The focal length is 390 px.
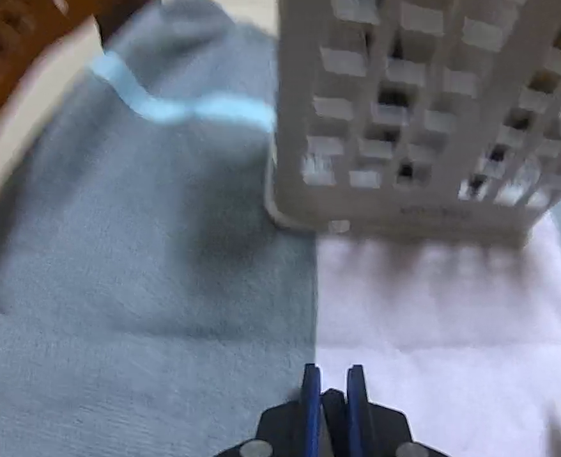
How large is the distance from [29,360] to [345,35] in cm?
15.9

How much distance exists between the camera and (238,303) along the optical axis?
0.15 metres

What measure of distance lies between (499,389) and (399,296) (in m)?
0.06

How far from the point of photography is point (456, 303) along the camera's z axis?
0.505ft

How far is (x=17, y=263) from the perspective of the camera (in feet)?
0.48

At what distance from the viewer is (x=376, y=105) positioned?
0.379 feet

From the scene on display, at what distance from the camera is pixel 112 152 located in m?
0.19

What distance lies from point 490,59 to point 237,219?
0.386ft

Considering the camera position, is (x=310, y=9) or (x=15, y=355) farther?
(x=15, y=355)

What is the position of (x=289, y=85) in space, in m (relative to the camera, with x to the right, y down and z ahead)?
(0.002, -0.043, 0.113)

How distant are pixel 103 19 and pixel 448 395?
0.24m

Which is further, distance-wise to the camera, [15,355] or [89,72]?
[89,72]

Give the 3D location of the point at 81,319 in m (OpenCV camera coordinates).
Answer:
(-0.081, 0.034, 0.141)

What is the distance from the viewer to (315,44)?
3.90 inches

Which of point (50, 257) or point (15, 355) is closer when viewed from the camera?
point (15, 355)

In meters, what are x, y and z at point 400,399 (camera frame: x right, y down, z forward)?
(0.044, 0.063, 0.131)

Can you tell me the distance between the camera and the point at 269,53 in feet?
0.80

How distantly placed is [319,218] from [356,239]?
19 mm

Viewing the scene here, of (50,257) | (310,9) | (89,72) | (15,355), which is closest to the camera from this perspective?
(310,9)

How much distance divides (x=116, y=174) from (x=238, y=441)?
0.434ft

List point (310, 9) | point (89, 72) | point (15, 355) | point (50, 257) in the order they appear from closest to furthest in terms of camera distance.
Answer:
point (310, 9) → point (15, 355) → point (50, 257) → point (89, 72)

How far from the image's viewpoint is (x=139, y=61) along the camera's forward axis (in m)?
0.20

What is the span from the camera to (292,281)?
0.512 feet
